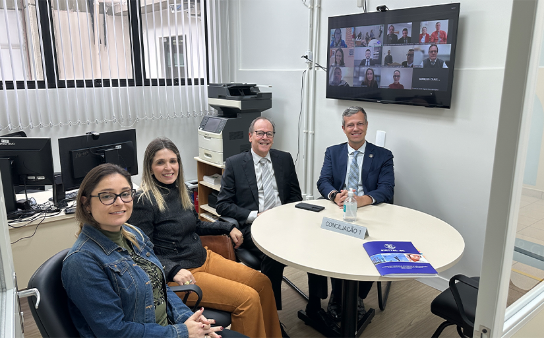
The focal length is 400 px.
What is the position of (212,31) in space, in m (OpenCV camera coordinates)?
(-0.69, -1.59, 4.58)

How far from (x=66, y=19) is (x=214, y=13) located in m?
1.57

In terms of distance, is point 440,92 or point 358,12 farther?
point 358,12

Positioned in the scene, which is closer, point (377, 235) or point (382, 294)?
point (377, 235)

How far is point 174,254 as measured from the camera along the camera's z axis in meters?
2.09

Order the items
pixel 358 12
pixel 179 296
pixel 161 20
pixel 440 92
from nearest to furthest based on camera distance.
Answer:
pixel 179 296, pixel 440 92, pixel 358 12, pixel 161 20

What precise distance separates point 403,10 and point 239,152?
6.43ft

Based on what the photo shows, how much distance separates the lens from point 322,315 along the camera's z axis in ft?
8.30

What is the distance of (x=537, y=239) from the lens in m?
1.23

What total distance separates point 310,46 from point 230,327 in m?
2.67

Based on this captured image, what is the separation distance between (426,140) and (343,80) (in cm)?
89

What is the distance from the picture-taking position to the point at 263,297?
81.8 inches

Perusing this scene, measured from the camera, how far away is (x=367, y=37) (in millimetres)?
3170

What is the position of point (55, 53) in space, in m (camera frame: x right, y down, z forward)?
(-2.00, -1.06, 3.66)

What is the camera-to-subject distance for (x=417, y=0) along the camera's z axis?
2.89m

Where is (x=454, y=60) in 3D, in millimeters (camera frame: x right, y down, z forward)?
(1235, -733, 2678)

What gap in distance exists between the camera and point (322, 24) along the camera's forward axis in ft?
11.9

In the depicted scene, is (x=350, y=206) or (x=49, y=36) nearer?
(x=350, y=206)

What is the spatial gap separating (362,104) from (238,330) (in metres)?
2.19

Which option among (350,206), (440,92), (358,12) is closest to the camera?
(350,206)

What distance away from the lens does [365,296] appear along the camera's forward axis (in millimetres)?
2672

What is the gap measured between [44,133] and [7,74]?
59cm

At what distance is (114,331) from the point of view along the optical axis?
1.37 m
